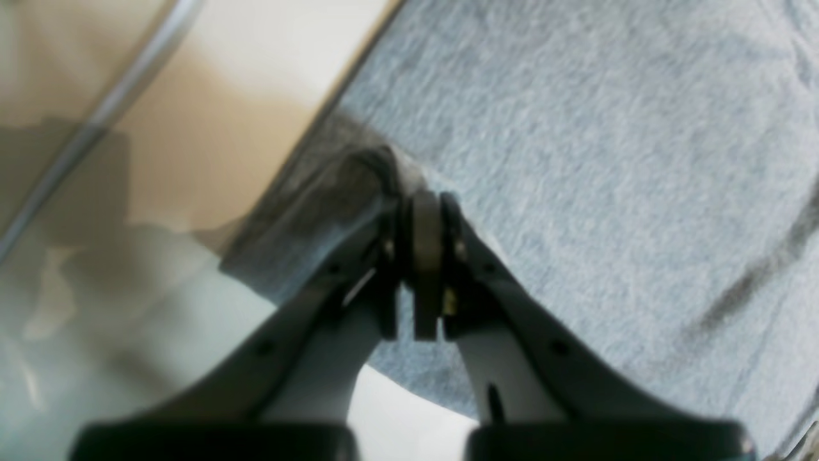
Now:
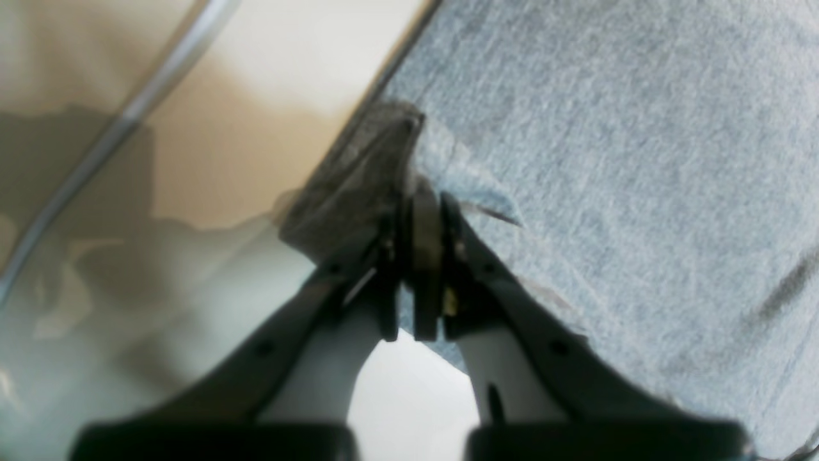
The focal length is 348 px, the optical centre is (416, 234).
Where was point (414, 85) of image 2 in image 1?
[352, 120]
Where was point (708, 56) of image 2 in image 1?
[638, 86]
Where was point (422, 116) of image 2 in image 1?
[363, 149]
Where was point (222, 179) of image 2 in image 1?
[164, 212]
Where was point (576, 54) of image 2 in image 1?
[511, 87]
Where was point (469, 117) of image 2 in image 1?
[409, 148]
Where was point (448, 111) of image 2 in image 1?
[388, 143]
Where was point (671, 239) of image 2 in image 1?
[610, 256]
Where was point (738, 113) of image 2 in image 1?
[668, 138]
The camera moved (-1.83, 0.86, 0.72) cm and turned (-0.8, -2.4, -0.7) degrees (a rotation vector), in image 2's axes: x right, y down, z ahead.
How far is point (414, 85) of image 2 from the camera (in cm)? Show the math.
Match in image 1: (352, 120)
Lens distortion: small
With the camera's turn undone = (352, 120) rotated by (0.8, 2.4, 0.7) degrees = (368, 115)
Shift in x = 368 − 414 = -46 px
Pixels from centre = 368 − 416 = -48 px
Depth = (focal length × move right − pixels from centre × move ahead) ÷ shift = (348 × (-1.83) − (-48) × 0.72) ÷ (-46) = (-636.84 − (-34.56)) ÷ (-46) = -602.28 ÷ (-46) = 13.1 cm
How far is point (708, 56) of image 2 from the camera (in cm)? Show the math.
Match in image 1: (638, 86)
Lens distortion: small
With the camera's turn undone = (638, 86) rotated by (0.8, 2.4, 0.7) degrees = (662, 79)
Shift in x = 662 − 708 = -46 px
Pixels from centre = 662 − 416 = 246 px
Depth = (focal length × move right − pixels from centre × move ahead) ÷ shift = (348 × (-1.83) − 246 × 0.72) ÷ (-46) = (-636.84 − 177.12) ÷ (-46) = -813.96 ÷ (-46) = 17.7 cm
